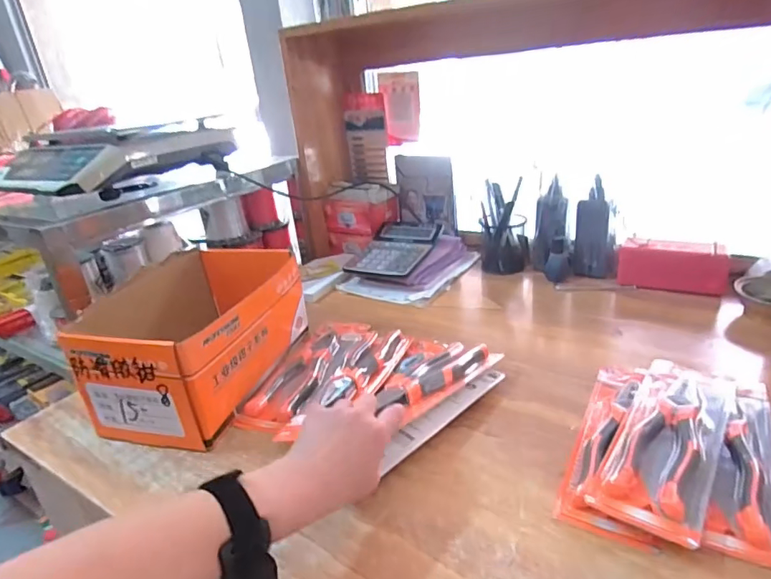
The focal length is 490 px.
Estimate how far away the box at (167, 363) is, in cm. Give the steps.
Endpoints: (59, 332), (302, 332)
Actual size ≈ 33.5 cm
Apparent size = 302 - 59 = 243 px
Distance from the camera = focal length × actual size / apparent size = 490 × 33.5 / 243 = 67.6 cm
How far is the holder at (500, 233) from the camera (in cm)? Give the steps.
Endpoints: (497, 183), (502, 274)
Actual size ≈ 17.5 cm
Apparent size = √((502 - 497)² + (274 - 183)²) = 91 px
Distance from the camera = focal length × actual size / apparent size = 490 × 17.5 / 91 = 94.2 cm
